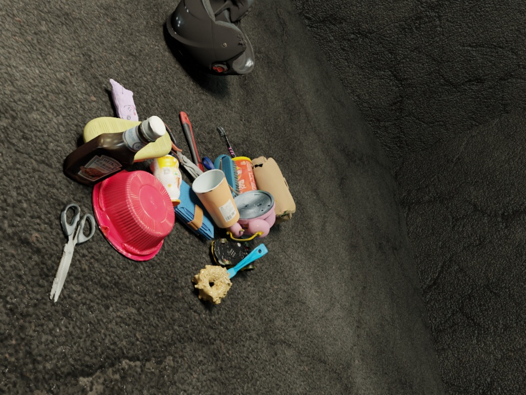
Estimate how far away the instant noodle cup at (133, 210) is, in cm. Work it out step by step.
Edges: (137, 170), (137, 261)
Real span ≈ 17.3 cm
Span in pixels = 261 - 170 = 91 px
Focal length ≈ 500 px
Distance from the camera = focal length × real span / span in pixels = 500 × 17.3 / 91 = 95.1 cm
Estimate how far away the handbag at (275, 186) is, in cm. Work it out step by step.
Edges: (257, 157), (289, 218)
Real span ≈ 20.0 cm
Span in pixels = √((289 - 257)² + (218 - 157)²) = 69 px
Distance from the camera = focal length × real span / span in pixels = 500 × 20.0 / 69 = 144.9 cm
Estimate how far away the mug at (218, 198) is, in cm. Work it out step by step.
Edges: (202, 173), (235, 223)
Real span ≈ 13.7 cm
Span in pixels = √((235 - 202)² + (223 - 173)²) = 60 px
Distance from the camera = focal length × real span / span in pixels = 500 × 13.7 / 60 = 114.2 cm
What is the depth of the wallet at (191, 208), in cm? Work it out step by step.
Edges: (180, 186), (214, 237)
Real span ≈ 13.8 cm
Span in pixels = √((214 - 180)² + (237 - 186)²) = 61 px
Distance from the camera = focal length × real span / span in pixels = 500 × 13.8 / 61 = 113.1 cm
